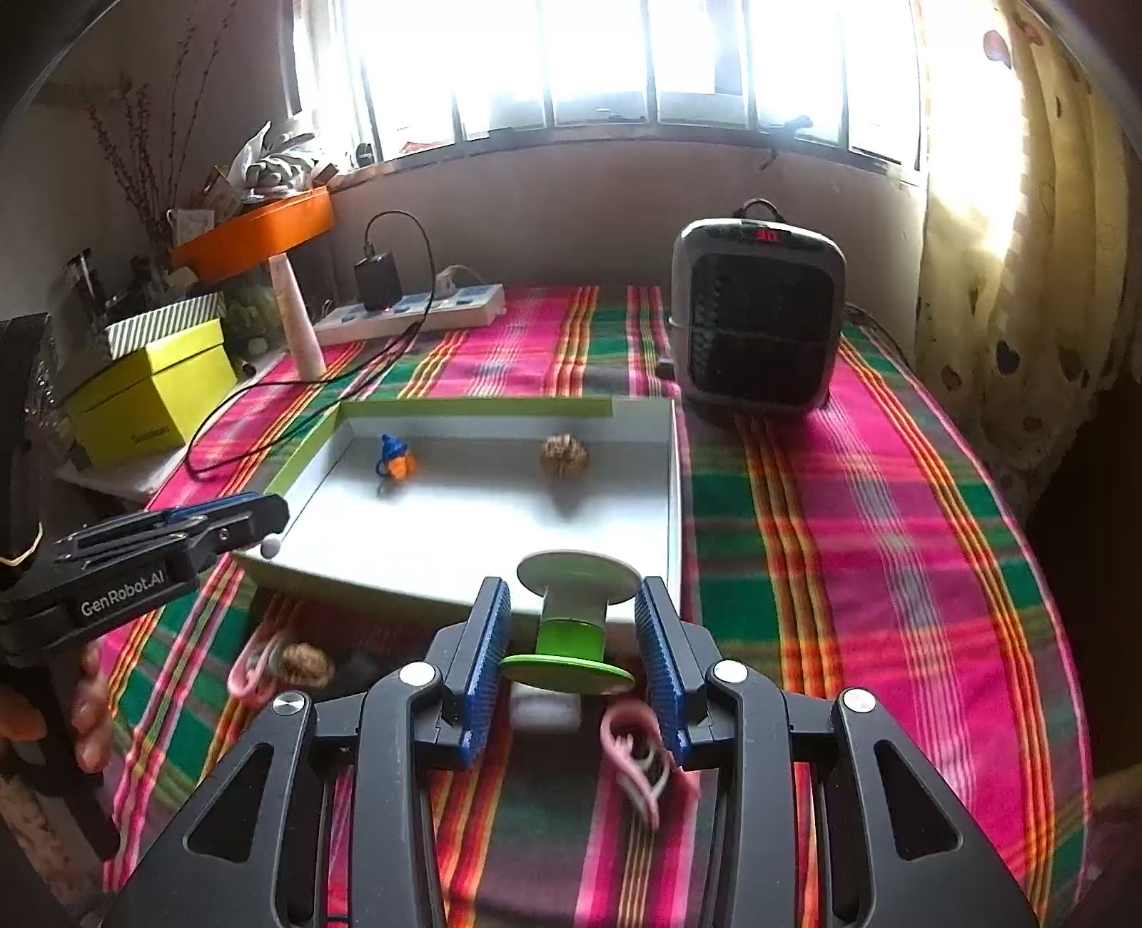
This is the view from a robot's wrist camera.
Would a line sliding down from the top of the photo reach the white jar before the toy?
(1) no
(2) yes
1
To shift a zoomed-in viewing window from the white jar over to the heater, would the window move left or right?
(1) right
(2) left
1
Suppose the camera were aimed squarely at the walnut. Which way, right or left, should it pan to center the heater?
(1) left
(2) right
2
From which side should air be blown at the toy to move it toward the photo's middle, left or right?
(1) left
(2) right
1
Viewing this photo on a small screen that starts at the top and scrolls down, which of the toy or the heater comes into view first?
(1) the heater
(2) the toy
1
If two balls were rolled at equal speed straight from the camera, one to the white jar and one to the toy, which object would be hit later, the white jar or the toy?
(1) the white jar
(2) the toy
2
